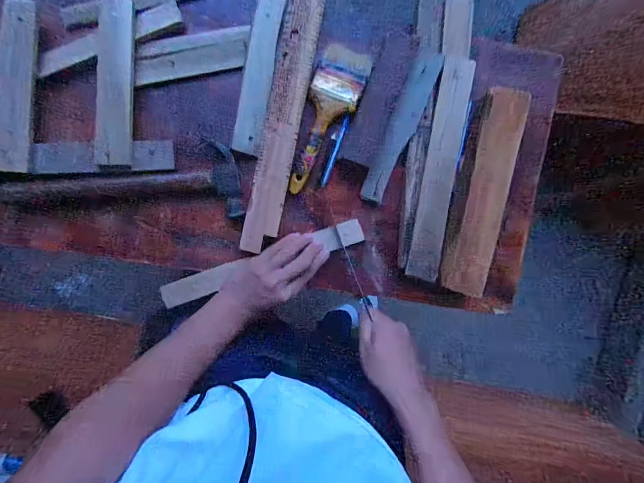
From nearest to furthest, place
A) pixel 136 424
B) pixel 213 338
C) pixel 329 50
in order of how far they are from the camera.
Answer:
1. pixel 136 424
2. pixel 213 338
3. pixel 329 50

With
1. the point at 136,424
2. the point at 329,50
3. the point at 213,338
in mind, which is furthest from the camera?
the point at 329,50

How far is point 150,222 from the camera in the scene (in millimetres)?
443

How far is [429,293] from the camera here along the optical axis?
48.8 cm

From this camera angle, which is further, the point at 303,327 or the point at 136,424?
the point at 303,327

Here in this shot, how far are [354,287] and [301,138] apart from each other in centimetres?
22.0

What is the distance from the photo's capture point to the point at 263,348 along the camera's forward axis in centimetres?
42.6

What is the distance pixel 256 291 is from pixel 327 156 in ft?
0.68

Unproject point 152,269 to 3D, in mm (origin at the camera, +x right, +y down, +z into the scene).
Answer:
(-231, 38, 449)

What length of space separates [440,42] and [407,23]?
53 mm

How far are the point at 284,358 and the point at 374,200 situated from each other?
243 mm

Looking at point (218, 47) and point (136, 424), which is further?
point (218, 47)

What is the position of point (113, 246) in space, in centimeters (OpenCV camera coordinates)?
(-27.1, 0.7, 42.4)

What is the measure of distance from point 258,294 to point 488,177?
344mm

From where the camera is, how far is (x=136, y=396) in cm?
32.6

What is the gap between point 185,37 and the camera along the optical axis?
1.395ft

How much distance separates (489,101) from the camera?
464mm

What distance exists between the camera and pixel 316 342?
45.8 cm

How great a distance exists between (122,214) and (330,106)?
1.024 feet

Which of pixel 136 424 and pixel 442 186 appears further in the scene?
pixel 442 186

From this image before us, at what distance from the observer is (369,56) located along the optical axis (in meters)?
0.45

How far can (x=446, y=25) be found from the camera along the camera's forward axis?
46.6 cm

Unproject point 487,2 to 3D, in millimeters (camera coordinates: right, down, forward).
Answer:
(221, -321, 460)
